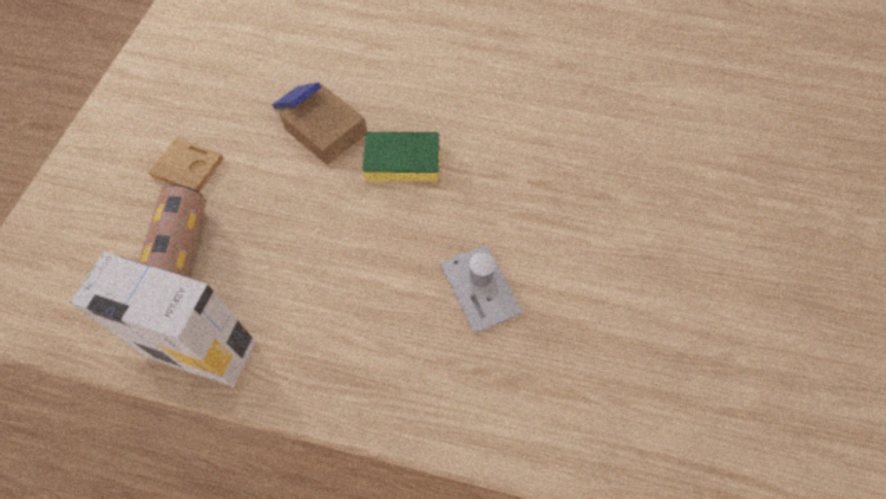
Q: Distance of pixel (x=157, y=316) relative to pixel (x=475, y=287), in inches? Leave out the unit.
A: 13.0
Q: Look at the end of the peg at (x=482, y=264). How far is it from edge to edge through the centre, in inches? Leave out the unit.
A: 1.1
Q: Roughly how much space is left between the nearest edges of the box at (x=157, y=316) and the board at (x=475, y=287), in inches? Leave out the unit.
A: 8.9
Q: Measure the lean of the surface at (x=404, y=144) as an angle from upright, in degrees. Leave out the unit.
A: 90
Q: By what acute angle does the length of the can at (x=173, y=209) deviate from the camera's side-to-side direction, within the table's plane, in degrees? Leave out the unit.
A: 88
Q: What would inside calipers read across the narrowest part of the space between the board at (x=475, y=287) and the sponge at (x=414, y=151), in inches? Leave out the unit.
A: 4.4
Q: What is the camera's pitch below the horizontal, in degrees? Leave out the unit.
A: 62
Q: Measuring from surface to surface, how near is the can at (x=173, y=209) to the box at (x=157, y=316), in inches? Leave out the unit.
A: 0.4
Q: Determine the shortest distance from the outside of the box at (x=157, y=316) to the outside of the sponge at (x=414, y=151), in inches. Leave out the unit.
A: 9.5
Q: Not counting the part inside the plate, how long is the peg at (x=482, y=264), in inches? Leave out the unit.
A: 1.2
